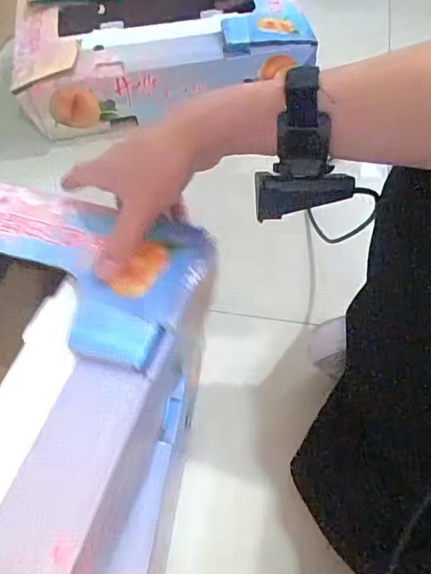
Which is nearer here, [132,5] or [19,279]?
[19,279]

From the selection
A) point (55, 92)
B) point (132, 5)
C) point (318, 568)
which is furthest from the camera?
point (132, 5)

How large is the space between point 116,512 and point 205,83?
557mm

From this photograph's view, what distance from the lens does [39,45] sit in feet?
2.188

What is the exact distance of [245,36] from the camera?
66.4cm

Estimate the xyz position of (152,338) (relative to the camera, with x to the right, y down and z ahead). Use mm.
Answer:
(-42, 35, 341)

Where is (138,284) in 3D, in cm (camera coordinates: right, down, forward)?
(-5.4, -0.2, 35.7)

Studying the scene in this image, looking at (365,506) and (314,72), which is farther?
(365,506)

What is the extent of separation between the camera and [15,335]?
1.493 ft

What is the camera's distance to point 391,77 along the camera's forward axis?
12.14 inches

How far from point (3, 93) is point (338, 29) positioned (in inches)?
30.69

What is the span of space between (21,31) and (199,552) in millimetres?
685

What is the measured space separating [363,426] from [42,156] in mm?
572

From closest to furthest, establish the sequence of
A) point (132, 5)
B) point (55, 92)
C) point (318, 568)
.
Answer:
point (318, 568) < point (55, 92) < point (132, 5)

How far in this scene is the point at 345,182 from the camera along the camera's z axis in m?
0.364

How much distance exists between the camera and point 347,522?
39.3 centimetres

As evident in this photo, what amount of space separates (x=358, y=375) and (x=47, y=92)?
0.526 meters

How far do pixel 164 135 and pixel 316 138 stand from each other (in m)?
0.448

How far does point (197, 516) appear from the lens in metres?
0.457

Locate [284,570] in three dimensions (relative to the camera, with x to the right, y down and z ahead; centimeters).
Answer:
(6.1, 24.9, 43.1)

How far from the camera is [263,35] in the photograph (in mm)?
664

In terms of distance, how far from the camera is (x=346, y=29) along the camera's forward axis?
1126 millimetres

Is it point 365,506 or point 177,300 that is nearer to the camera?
point 177,300
